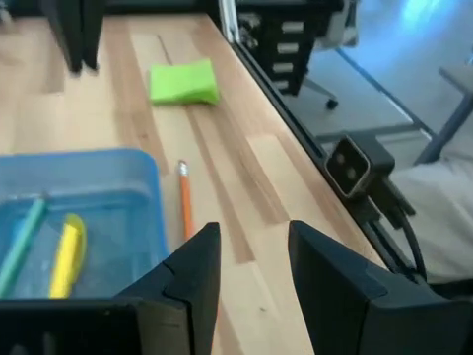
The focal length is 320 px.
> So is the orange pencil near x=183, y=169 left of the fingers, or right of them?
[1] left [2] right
[1]
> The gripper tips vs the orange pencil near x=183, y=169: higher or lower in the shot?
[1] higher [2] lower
[2]
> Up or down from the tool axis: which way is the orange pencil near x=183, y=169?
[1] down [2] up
[1]
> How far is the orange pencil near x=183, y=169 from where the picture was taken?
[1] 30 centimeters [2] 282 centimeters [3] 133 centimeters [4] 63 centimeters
[1]
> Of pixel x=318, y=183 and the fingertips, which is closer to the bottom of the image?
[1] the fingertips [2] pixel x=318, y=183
[1]
